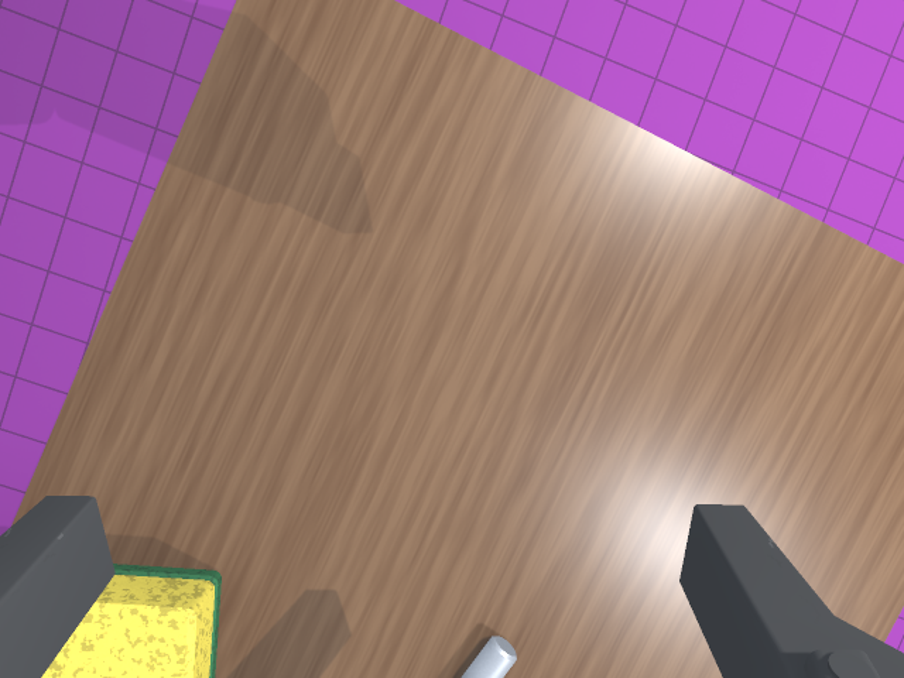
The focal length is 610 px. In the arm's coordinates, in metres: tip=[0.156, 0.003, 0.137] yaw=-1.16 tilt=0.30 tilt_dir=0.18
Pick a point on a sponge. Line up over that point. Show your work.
Sponge: pixel (147, 627)
Going straight down, the gripper lands at: (404, 411)
Error right in the picture: about -0.076 m
Error up in the picture: about -0.059 m
Picture right, in the arm's axes = (cos(yaw), sin(yaw)) = (cos(-1.16), sin(-1.16)) = (0.399, -0.917)
Picture up, in the arm's axes = (-sin(yaw), cos(yaw)) = (0.917, 0.399)
Move = error right * picture right + error up * picture up = -0.076 * (0.399, -0.917) + (-0.059) * (0.917, 0.399) = (-0.084, 0.046) m
New position = tip + move = (0.156, 0.003) + (-0.084, 0.046) = (0.072, 0.049) m
Distance to move = sqrt((-0.084)^2 + 0.046^2) = 0.096 m
Lined up before moving (within 0.02 m)? 0.096 >= 0.02, so no
